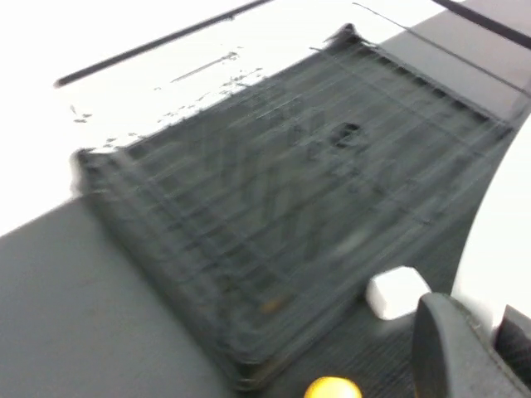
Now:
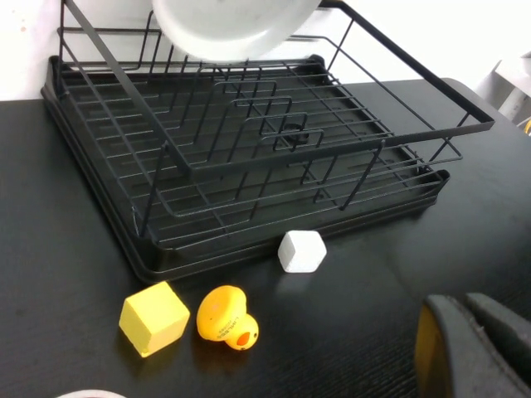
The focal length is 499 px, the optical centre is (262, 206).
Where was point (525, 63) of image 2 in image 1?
out of view
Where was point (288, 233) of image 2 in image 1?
[372, 280]
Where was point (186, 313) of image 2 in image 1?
out of view
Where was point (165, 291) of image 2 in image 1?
out of view
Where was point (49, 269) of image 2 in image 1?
out of view
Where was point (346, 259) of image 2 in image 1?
[444, 278]
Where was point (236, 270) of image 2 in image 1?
[332, 339]
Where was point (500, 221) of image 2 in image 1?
out of view
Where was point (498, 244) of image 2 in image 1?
out of view
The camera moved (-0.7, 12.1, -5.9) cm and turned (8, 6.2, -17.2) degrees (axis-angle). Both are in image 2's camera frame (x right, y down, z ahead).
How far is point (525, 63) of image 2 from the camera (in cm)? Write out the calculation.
Same point in image 1: out of view, so can't triangulate
Estimated depth ≈ 128.3 cm
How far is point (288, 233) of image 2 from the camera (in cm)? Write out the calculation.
Same point in image 1: (372, 280)
Lens distortion: small
With the camera's turn undone = (372, 280) rotated by (-8, -6.2, 17.2) degrees = (282, 373)
Parallax in y = 373 − 233 = 140 px
Pixels from centre = 373 − 206 = 167 px
Depth = (focal length × move down − pixels from centre × move ahead) ÷ parallax = (499 × 12.1 − 167 × (-5.9)) ÷ 140 = (6037.9 − (-985.3)) ÷ 140 = 7023.2 ÷ 140 = 50.2 cm
